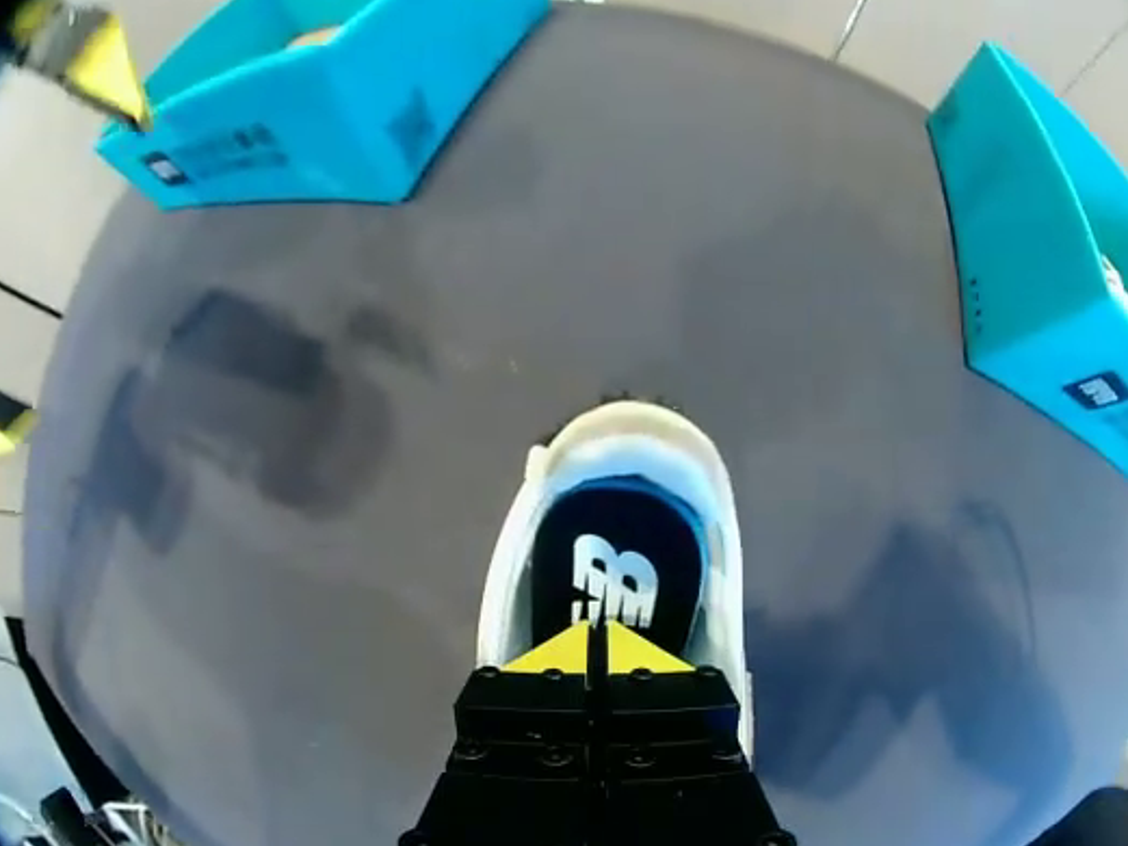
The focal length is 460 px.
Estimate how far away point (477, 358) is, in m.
0.239
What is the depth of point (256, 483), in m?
0.228
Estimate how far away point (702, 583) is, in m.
0.131
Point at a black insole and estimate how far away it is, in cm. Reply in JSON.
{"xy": [644, 546], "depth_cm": 13.1}
